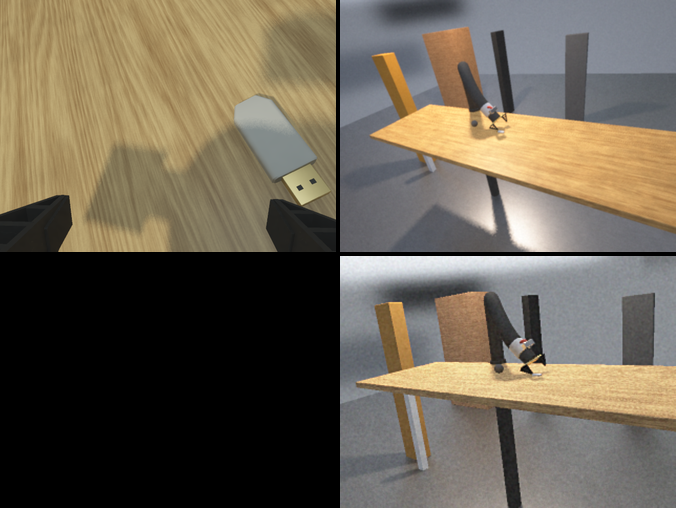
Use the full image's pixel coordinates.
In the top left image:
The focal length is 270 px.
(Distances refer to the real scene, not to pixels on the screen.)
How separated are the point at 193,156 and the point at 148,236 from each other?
1.57 inches

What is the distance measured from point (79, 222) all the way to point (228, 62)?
0.11m

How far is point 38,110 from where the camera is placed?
163mm

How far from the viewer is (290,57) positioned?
0.13 meters

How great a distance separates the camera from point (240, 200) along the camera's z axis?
0.355ft

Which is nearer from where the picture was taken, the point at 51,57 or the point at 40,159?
the point at 40,159

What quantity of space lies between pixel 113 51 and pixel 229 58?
0.240ft

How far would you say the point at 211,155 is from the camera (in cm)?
12.0

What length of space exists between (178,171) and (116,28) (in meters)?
0.11

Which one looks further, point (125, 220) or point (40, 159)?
point (40, 159)

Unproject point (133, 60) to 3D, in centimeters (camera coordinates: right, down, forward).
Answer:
(-2.0, -4.0, 15.9)

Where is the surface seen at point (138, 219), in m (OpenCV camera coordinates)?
(-0.013, 0.041, 0.116)

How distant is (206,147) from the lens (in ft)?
0.40

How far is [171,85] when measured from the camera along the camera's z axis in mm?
143

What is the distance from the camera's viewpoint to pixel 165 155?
12.6 centimetres

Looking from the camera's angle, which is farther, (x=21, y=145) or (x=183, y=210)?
(x=21, y=145)

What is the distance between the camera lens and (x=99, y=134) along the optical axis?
142 mm
